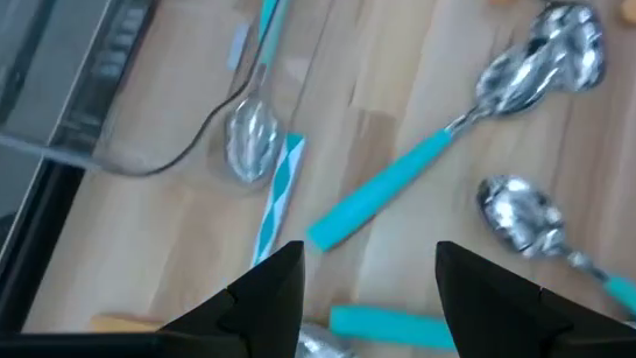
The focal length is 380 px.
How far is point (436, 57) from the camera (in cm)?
25.7
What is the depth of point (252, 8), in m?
0.292
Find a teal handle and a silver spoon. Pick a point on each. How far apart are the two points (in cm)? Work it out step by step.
Teal handle: at (359, 206), depth ~ 23.6 cm
Silver spoon: at (522, 213), depth ~ 21.2 cm
Offset in the image plane ~ 9.1 cm
Depth offset = 23.6 - 21.2 = 2.4 cm
Distance = sqrt(offset in the image plane**2 + depth offset**2) = sqrt(9.1**2 + 2.4**2) = 9.4 cm
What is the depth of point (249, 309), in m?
0.066
